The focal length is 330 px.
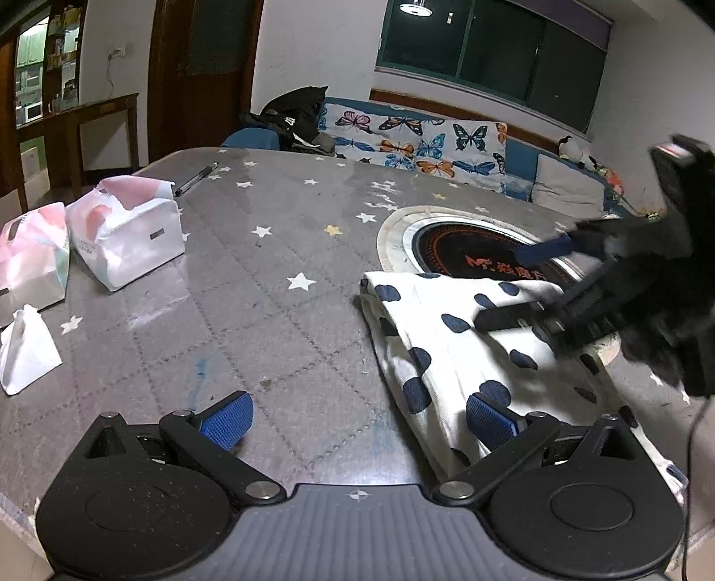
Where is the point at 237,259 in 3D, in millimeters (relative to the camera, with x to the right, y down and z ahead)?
(-112, -49, 286)

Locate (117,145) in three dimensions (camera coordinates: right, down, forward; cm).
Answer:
(-197.2, -136.3, 190.2)

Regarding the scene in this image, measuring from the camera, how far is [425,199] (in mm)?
498

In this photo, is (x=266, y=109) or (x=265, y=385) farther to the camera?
(x=266, y=109)

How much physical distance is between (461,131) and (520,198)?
60.5 cm

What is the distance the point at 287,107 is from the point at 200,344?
6.337 feet

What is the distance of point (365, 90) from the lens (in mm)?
1796

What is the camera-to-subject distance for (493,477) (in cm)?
6.1

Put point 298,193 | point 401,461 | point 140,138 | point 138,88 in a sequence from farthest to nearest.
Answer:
1. point 140,138
2. point 138,88
3. point 298,193
4. point 401,461

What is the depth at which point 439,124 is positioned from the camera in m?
1.71

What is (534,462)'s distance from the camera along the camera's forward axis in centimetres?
7.2

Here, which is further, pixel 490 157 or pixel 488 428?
pixel 490 157

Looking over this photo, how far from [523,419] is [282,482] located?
115 mm

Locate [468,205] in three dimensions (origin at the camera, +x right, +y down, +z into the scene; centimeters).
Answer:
(18.0, -18.1, 51.5)

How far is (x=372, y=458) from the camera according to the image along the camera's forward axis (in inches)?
6.49

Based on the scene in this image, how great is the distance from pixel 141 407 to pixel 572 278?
49.1cm

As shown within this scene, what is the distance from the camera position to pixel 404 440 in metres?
0.18

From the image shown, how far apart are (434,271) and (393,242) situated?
0.06 metres

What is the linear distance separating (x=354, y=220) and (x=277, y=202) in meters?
0.10

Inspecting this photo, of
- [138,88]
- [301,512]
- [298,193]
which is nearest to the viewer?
[301,512]

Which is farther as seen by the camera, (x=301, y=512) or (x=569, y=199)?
(x=569, y=199)

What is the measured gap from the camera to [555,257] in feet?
0.81

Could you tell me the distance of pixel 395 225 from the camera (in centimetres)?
39.8
